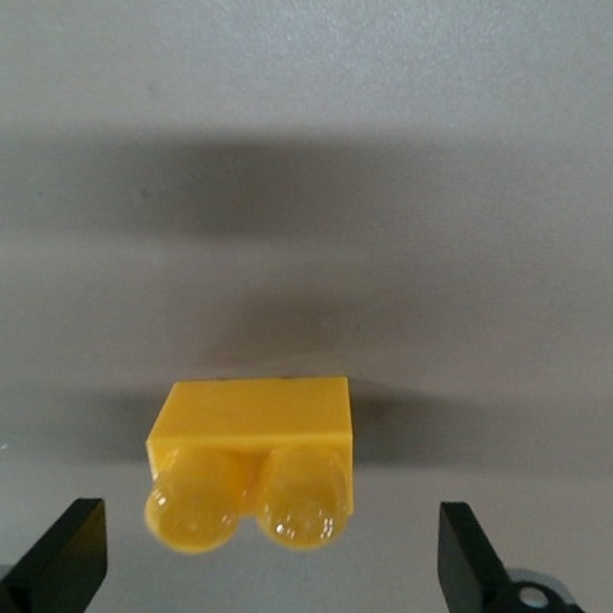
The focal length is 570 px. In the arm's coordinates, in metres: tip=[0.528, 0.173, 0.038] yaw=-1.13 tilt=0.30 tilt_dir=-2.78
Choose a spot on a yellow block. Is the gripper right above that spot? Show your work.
Yellow block: pixel (258, 447)
Where the gripper would land: (274, 513)
Gap right in the picture ≈ -0.006 m
Gap up in the picture ≈ 0.015 m
Picture right, in the arm's axes = (cos(yaw), sin(yaw)) = (cos(-1.13), sin(-1.13)) = (0.427, -0.904)
Picture up, in the arm's axes = (-sin(yaw), cos(yaw)) = (0.904, 0.427)
Move = gap right × picture right + gap up × picture up = -0.006 × (0.427, -0.904) + 0.015 × (0.904, 0.427) = (0.011, 0.012) m
Goal = tip + move = (0.528, 0.173) + (0.011, 0.012) = (0.539, 0.185) m
Distance to move = √(0.011² + 0.012²) = 0.016 m
Lined up (within 0.02 m)? 0.016 < 0.02, so yes
